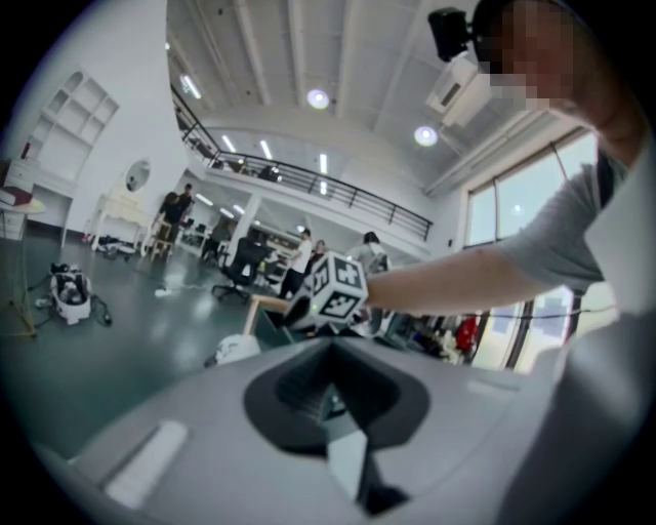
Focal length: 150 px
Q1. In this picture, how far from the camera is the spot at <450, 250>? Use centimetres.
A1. It's roughly 311.5 centimetres from the lens.

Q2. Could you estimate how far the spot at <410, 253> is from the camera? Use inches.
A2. Maybe 156.5 inches.

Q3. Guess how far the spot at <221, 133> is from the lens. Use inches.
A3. About 201.0 inches.

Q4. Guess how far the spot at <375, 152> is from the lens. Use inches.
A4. The spot at <375, 152> sits about 167.3 inches away.

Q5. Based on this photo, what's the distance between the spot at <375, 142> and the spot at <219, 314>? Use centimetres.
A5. That's roughly 606.1 centimetres.

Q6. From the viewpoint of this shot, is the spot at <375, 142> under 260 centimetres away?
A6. no

